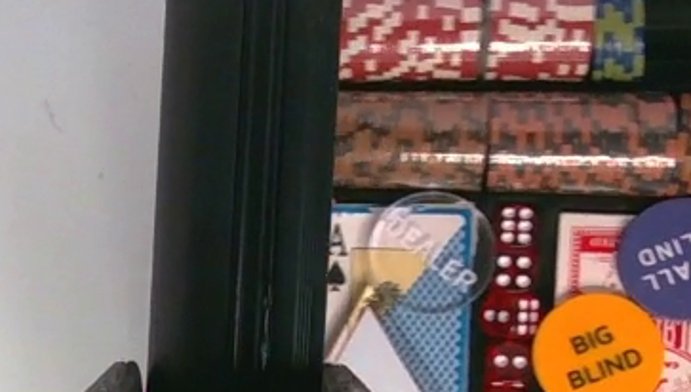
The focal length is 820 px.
| distance from the lid at <235, 111> to pixel <103, 276> (millimeters) | 276 |
| distance from the orange button at <596, 352> to the blue button at <684, 255> (millimeters) | 49 |
| distance from pixel <324, 40> to pixel <88, 373> (millimeters) | 294 |
